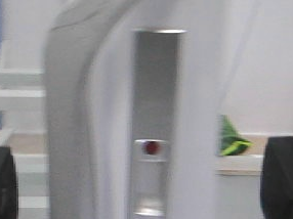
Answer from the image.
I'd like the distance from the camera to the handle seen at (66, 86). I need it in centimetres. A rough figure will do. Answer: I'd say 24 cm.
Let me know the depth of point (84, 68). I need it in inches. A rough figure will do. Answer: 9 in, roughly.
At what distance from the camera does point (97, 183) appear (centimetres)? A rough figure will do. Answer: Maybe 30 cm.
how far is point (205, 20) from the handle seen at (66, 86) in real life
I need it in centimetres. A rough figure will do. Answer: Looks like 9 cm.
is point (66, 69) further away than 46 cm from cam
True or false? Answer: false
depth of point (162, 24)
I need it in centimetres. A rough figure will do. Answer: I'd say 27 cm.
